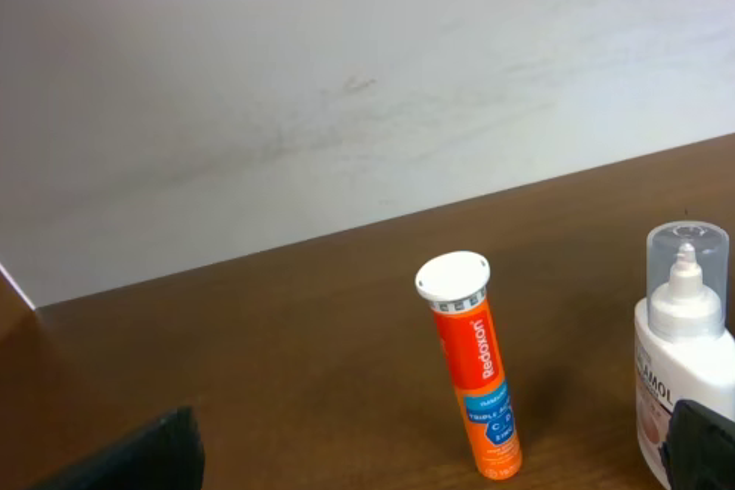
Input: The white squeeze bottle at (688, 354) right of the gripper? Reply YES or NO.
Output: YES
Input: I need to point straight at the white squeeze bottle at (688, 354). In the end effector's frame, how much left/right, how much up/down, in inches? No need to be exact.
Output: right 4, down 2
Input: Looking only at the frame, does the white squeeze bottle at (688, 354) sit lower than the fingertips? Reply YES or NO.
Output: NO
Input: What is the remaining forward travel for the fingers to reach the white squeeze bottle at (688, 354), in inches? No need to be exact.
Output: 4
